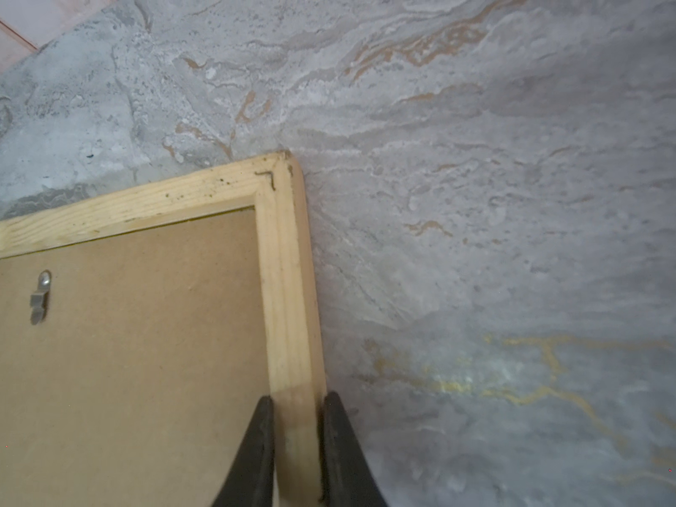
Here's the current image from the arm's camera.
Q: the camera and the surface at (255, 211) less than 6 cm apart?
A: no
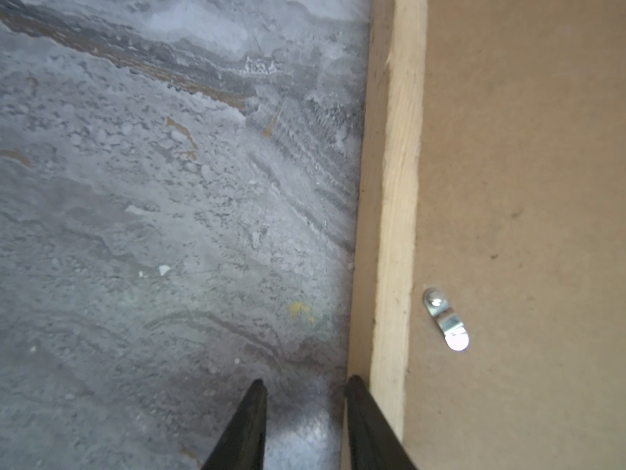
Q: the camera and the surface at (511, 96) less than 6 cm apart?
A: no
